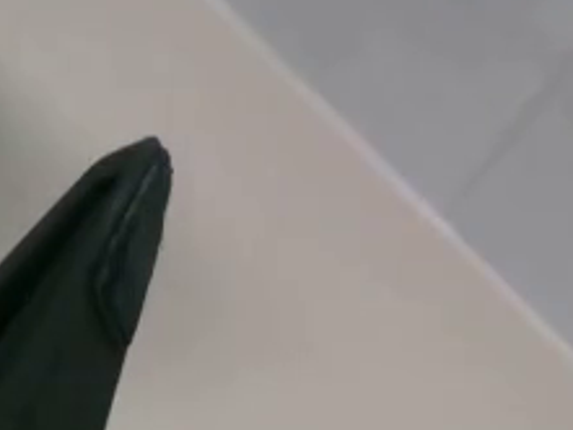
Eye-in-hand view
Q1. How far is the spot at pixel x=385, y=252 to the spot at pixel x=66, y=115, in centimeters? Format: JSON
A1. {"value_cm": 23.4}

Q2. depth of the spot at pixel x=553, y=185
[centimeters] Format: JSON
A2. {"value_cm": 69.3}

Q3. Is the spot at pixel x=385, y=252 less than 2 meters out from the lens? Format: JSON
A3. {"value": true}

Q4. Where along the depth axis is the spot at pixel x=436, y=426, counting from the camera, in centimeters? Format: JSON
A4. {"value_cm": 51.2}

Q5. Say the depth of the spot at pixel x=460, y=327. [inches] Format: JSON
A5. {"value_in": 23.2}

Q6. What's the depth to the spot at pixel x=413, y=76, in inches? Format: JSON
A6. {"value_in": 30.0}

